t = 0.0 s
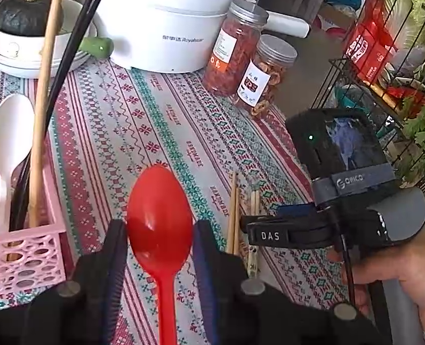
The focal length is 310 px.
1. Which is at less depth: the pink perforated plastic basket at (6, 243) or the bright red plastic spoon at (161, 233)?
The bright red plastic spoon, it seems.
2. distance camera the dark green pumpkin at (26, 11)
Its depth is about 29.8 cm.
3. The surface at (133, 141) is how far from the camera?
Close to 35.5 cm.
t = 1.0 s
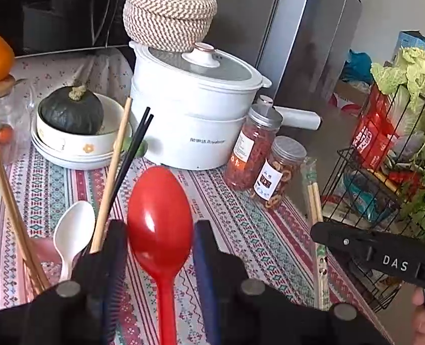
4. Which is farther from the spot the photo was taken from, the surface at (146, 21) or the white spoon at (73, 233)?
It's the surface at (146, 21).
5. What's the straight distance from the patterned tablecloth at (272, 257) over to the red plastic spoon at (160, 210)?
About 36.0 cm, straight-line.
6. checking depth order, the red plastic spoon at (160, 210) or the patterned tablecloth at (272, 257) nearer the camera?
The red plastic spoon, by the look of it.
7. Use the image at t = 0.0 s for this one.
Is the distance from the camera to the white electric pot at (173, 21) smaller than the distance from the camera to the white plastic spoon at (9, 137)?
no
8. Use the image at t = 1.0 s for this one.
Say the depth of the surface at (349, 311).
The camera is 7.1 cm from the surface at (349, 311).
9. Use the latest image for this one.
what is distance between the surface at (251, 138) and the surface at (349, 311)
It comes to 43.9 cm.
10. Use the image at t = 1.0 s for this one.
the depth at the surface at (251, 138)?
Around 50.0 cm.
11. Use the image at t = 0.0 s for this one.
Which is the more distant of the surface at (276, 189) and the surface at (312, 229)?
The surface at (276, 189) lies farther out.
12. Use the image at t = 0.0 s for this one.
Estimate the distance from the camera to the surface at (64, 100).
Its depth is about 35.7 cm.
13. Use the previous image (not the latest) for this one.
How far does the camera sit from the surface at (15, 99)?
15.5 cm from the camera.
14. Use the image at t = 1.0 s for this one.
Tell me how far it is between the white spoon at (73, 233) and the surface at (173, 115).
About 27.8 cm apart.
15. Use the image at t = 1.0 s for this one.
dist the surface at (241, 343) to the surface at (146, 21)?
Estimated: 49.5 cm.
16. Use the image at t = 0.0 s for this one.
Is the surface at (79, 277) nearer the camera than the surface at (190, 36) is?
yes
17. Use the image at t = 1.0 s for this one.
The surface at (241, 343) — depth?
It's about 6.8 cm away.
